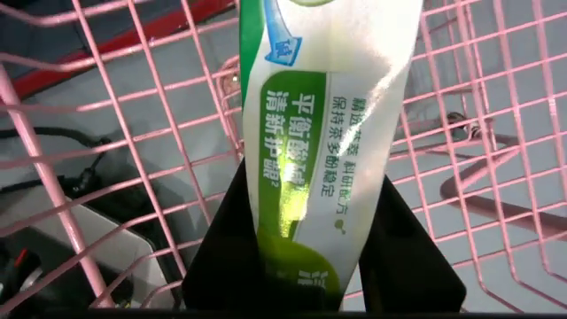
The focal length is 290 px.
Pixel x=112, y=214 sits 57 cm from the camera.
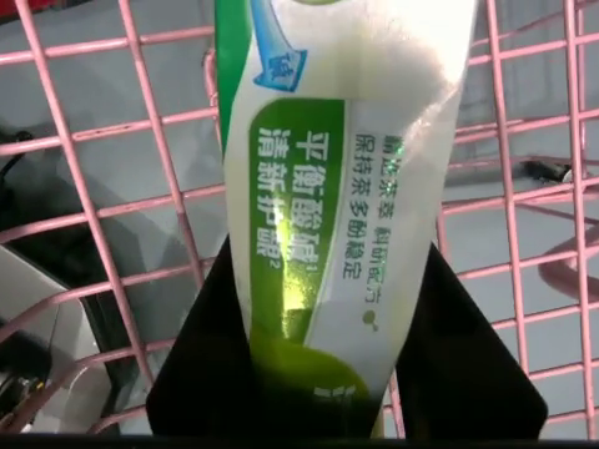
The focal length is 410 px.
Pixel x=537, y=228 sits 73 cm from the camera.
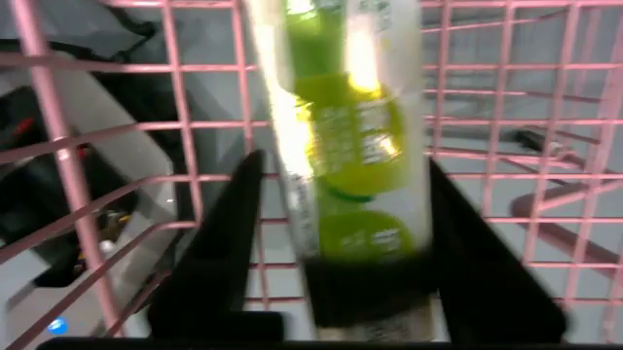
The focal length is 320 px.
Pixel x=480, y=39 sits 61 cm from the camera.
